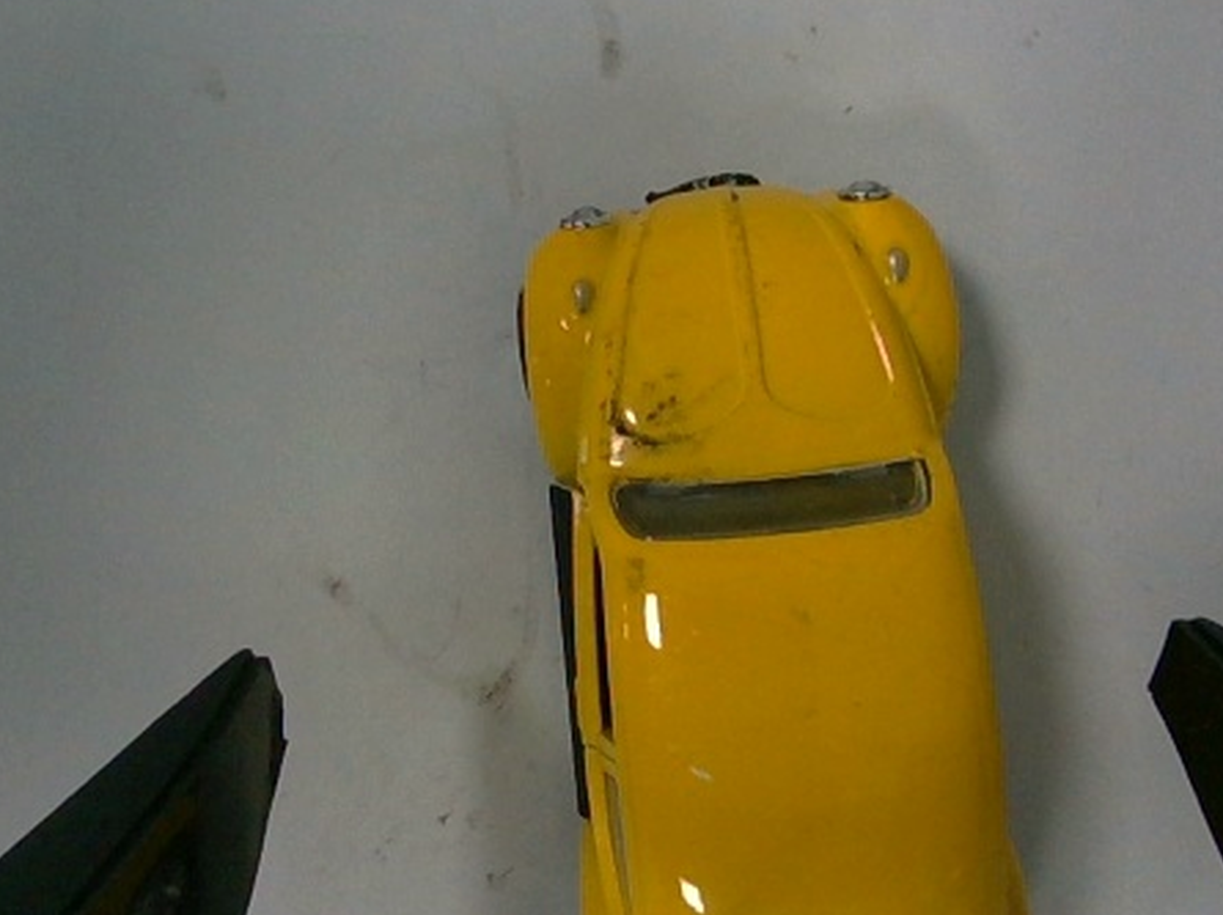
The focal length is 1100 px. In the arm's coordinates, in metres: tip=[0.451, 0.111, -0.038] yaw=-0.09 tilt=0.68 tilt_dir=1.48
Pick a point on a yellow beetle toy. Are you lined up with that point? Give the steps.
Yellow beetle toy: at (790, 677)
Going straight down, the gripper lands at: (667, 658)
Error right in the image ≈ 0.012 m
Error up in the image ≈ -0.001 m
Image right, in the arm's axes = (cos(yaw), sin(yaw)) = (cos(-0.09), sin(-0.09)) = (0.996, -0.090)
Image up, in the arm's axes = (-sin(yaw), cos(yaw)) = (0.090, 0.996)
Move = error right × image right + error up × image up = 0.012 × (0.996, -0.090) + (-0.001) × (0.090, 0.996) = (0.012, -0.002) m
New position = tip + move = (0.451, 0.111) + (0.012, -0.002) = (0.463, 0.109) m
Length of the move = √(0.012² + (-0.002)²) = 0.012 m
Lined up (within 0.02 m)? 0.012 < 0.02, so yes
